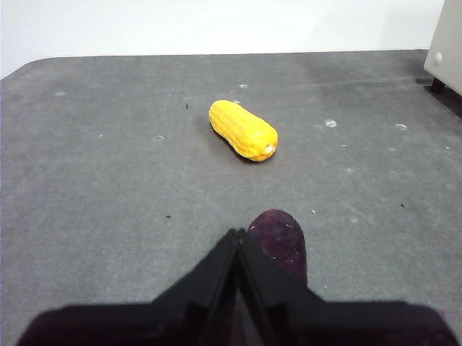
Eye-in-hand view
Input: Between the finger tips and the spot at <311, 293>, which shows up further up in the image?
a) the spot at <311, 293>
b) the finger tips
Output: b)
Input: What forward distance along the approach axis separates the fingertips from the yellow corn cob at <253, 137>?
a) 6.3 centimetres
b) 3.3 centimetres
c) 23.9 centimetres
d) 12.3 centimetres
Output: c)
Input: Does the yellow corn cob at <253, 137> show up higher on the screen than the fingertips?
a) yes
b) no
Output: a)
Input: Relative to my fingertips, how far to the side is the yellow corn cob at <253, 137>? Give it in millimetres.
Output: Right 17 millimetres.
